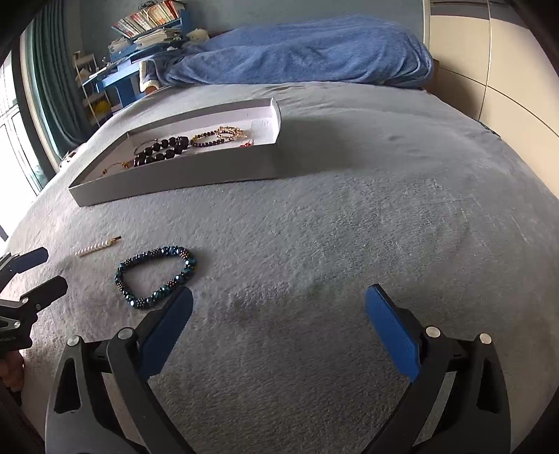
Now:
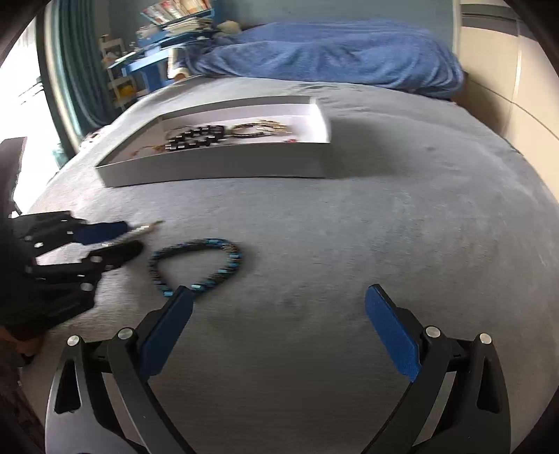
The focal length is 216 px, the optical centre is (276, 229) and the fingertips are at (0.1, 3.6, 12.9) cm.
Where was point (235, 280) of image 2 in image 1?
[189, 285]
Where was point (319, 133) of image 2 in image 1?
[273, 134]
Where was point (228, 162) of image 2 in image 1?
[189, 172]
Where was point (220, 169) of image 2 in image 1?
[181, 179]
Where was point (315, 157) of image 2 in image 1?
[267, 158]
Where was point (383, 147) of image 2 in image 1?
[343, 141]
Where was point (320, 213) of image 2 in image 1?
[272, 213]
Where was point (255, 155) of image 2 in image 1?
[213, 163]
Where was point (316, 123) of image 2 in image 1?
[274, 124]
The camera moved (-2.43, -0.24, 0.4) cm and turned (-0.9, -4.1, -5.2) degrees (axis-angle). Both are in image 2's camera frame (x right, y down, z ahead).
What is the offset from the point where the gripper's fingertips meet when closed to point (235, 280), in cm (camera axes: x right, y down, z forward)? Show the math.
Match in image 1: (189, 285)
Lens distortion: too large to triangulate
Depth by eye ≈ 13.1 cm
Right of the camera ≈ -2.6 cm
Down from the camera ≈ 3.2 cm
Offset = (right, down, depth) - fingertips = (-2.6, 3.2, 13.1) - (0.1, 3.6, 12.9) = (-2.7, -0.4, 0.2) cm
Between the fingers? maybe
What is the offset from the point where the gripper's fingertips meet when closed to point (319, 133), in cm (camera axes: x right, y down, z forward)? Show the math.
Match in image 1: (273, 134)
Lens distortion: too large to triangulate
Depth by eye ≈ 23.4 cm
Right of the camera ≈ 5.1 cm
Down from the camera ≈ -11.4 cm
Offset = (right, down, depth) - fingertips = (5.1, -11.4, 23.4) - (0.1, 3.6, 12.9) = (5.0, -15.0, 10.5) cm
Between the fingers? no
